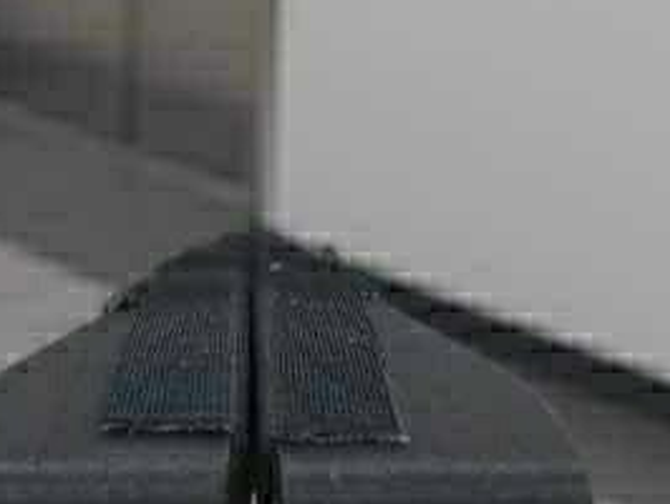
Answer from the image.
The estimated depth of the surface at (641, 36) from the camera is 2.4m.
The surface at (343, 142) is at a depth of 2.8m.
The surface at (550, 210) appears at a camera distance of 2.6m.
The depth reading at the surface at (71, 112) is 3.5m.
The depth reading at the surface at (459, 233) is 2.7m.
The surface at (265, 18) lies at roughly 2.8m from the camera.
